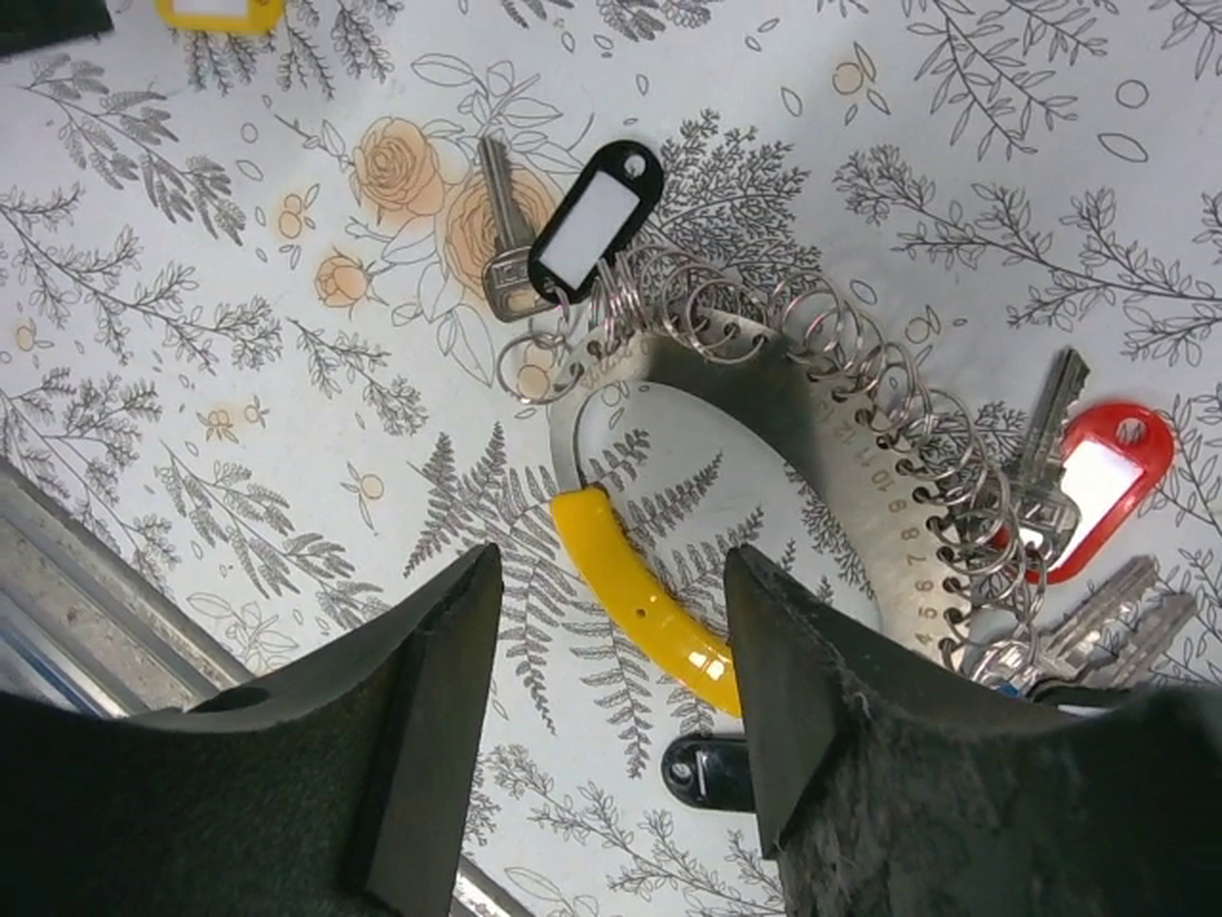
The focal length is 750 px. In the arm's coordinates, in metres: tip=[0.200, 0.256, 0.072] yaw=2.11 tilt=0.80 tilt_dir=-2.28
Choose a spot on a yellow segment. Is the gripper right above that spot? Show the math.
Yellow segment: pixel (673, 639)
Going straight down, the gripper lands at: (689, 506)
Error right in the picture ≈ -0.004 m
Error up in the picture ≈ -0.038 m
Picture right, in the arm's axes = (cos(yaw), sin(yaw)) = (cos(2.11), sin(2.11)) = (-0.513, 0.858)
Picture up, in the arm's axes = (-sin(yaw), cos(yaw)) = (-0.858, -0.513)
Move = error right × picture right + error up × picture up = -0.004 × (-0.513, 0.858) + (-0.038) × (-0.858, -0.513) = (0.035, 0.016) m
Goal = tip + move = (0.200, 0.256) + (0.035, 0.016) = (0.235, 0.272) m
Length of the move = √(0.035² + 0.016²) = 0.038 m
Lined up (within 0.02 m)? 0.038 ≥ 0.02, so no
